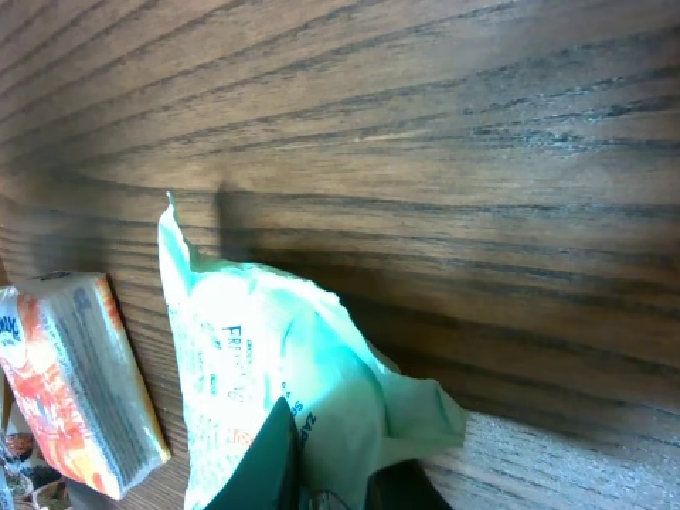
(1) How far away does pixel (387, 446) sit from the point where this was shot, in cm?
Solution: 7.0 cm
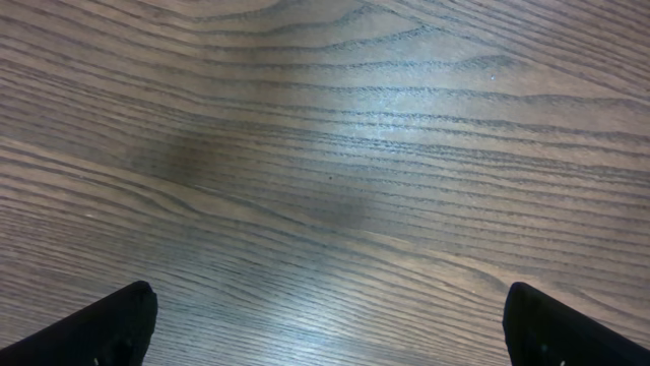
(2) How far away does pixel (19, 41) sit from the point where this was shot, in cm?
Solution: 16.7 cm
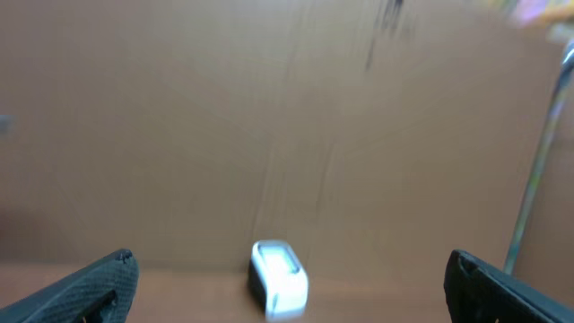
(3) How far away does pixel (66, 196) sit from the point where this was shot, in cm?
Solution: 55.4 cm
